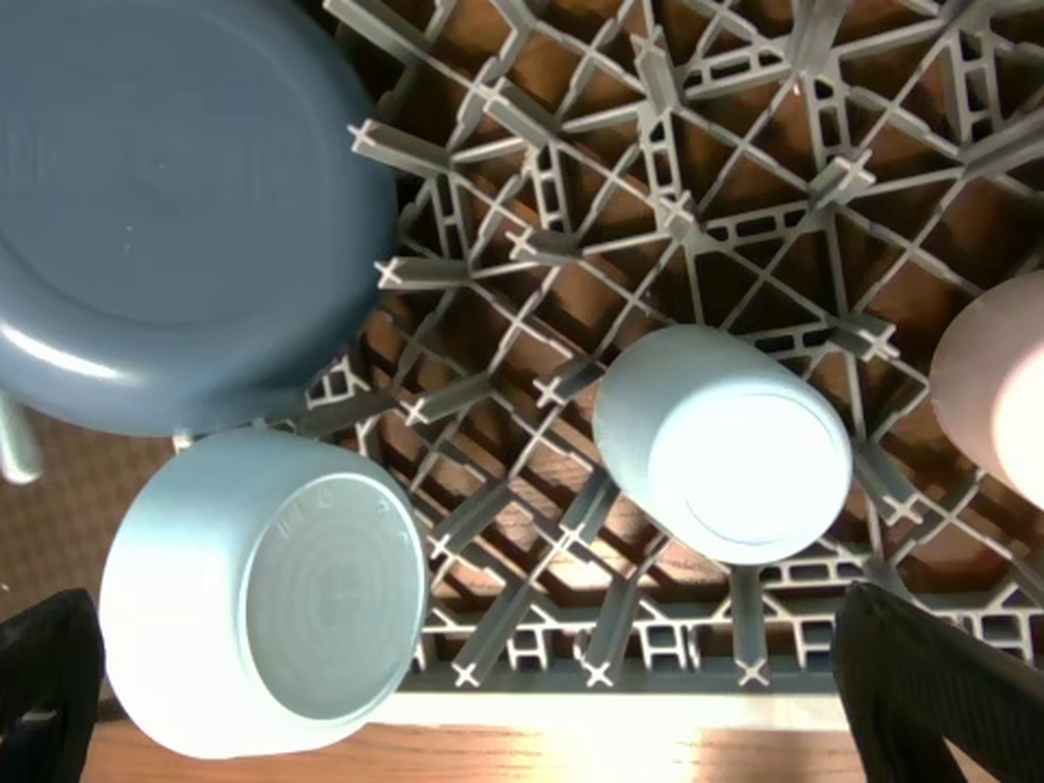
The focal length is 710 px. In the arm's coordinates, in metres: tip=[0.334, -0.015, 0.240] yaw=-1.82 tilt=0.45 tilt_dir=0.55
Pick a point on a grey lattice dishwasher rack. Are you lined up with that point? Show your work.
Grey lattice dishwasher rack: pixel (527, 242)
Where the gripper would land: (619, 447)
Error right in the picture ≈ -0.041 m
Error up in the picture ≈ 0.069 m
Picture right, in the arm's axes = (cos(yaw), sin(yaw)) = (cos(-1.82), sin(-1.82)) = (-0.247, -0.969)
Picture up, in the arm's axes = (-sin(yaw), cos(yaw)) = (0.969, -0.247)
Move = error right · picture right + error up · picture up = -0.041 · (-0.247, -0.969) + 0.069 · (0.969, -0.247) = (0.077, 0.023) m
Goal = tip + move = (0.334, -0.015) + (0.077, 0.023) = (0.411, 0.008) m
Distance to move = √(0.077² + 0.023²) = 0.080 m
Lined up (within 0.02 m)? 0.080 ≥ 0.02, so no
